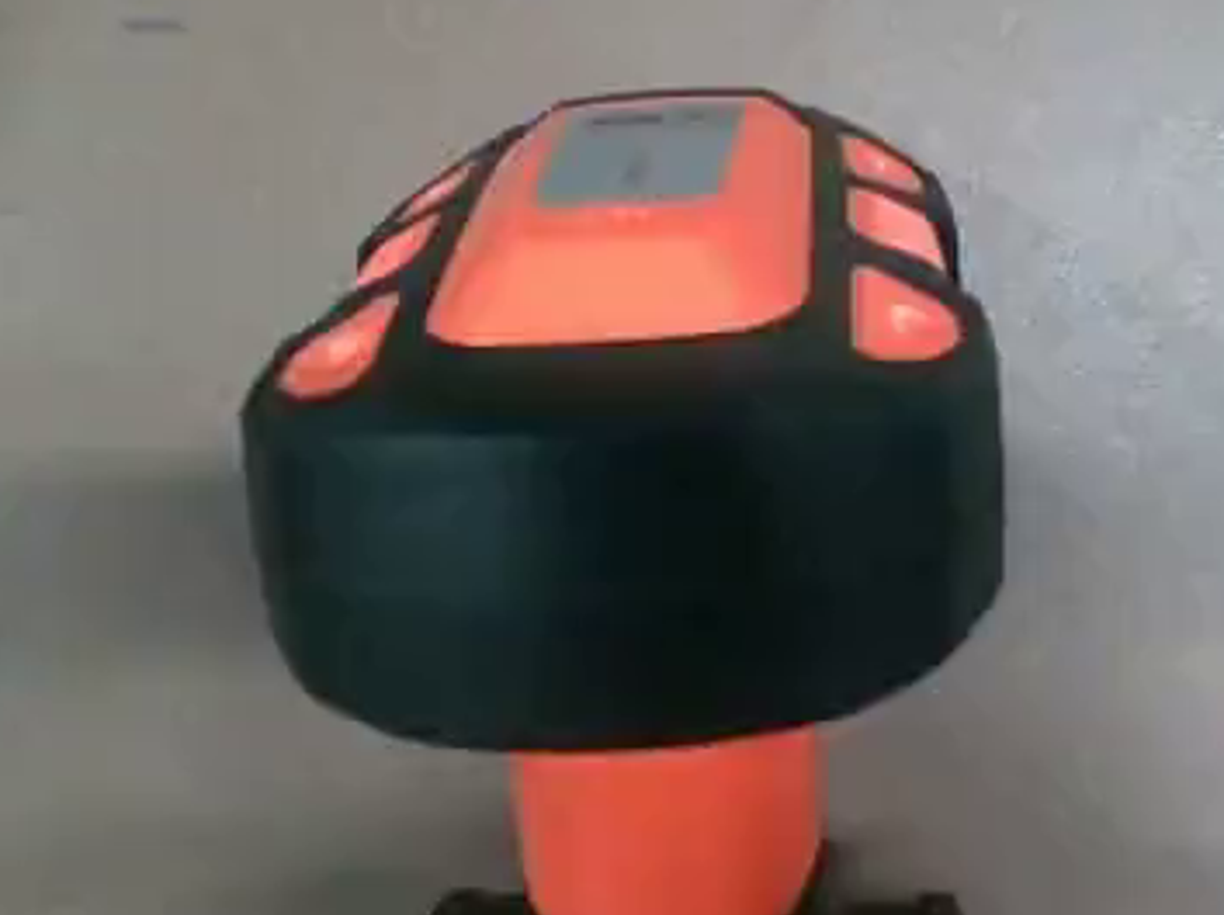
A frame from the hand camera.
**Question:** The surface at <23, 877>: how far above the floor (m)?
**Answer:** about 0.000 m

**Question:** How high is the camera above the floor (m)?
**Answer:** about 0.194 m

